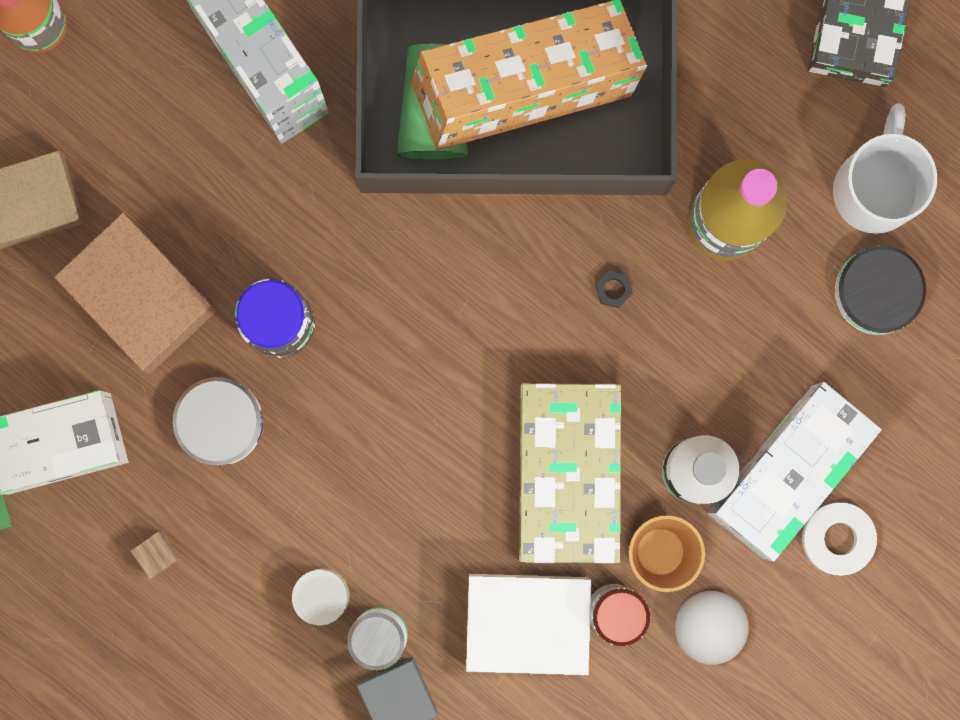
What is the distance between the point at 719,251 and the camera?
8.180ft

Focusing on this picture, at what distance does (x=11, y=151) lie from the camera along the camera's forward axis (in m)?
2.568

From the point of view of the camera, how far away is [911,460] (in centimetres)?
255.7

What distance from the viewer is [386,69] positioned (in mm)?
2571

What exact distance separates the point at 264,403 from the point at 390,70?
349mm

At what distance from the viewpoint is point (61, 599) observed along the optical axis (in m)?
2.546

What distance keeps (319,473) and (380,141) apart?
331 millimetres

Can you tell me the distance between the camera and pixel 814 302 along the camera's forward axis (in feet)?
8.414

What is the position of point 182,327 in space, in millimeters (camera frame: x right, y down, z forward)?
(-283, -31, 2493)

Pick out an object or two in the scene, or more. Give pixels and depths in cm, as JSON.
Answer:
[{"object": "can", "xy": [880, 290], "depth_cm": 253.0}, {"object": "bottle", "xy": [700, 470], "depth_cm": 239.0}]

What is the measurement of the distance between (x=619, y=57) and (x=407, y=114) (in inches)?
8.30

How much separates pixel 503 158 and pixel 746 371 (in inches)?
12.46

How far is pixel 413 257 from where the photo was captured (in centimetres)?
256.5

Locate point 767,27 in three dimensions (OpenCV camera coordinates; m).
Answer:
(0.283, -0.327, 2.578)

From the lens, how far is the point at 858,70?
2516 millimetres
